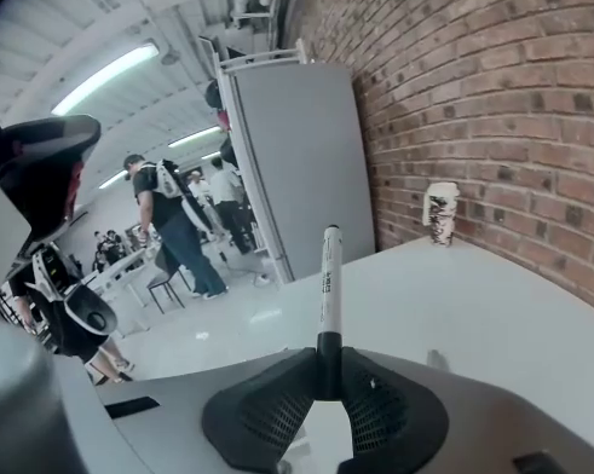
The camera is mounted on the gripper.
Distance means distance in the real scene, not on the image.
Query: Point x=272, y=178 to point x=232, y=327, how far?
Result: 134.1 cm
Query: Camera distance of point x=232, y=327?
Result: 148.3 cm
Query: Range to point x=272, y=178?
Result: 75.4 cm
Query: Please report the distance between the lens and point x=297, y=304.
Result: 41.4 cm
